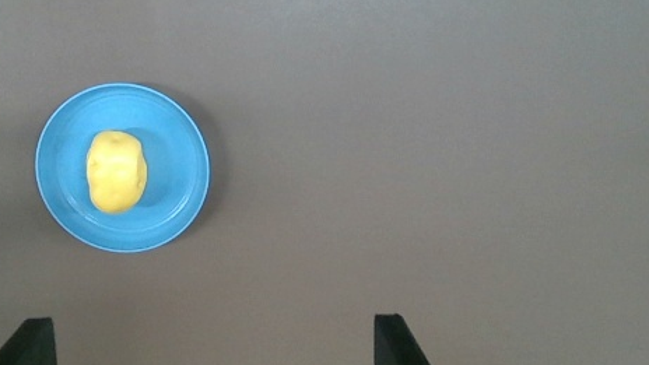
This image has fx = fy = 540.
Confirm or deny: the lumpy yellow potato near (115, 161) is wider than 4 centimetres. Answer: yes
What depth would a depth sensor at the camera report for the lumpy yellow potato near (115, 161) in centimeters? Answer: 58.5 centimetres
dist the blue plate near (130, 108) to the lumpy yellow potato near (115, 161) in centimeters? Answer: 6.8 centimetres
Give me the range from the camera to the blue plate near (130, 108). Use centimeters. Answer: 61.8 centimetres
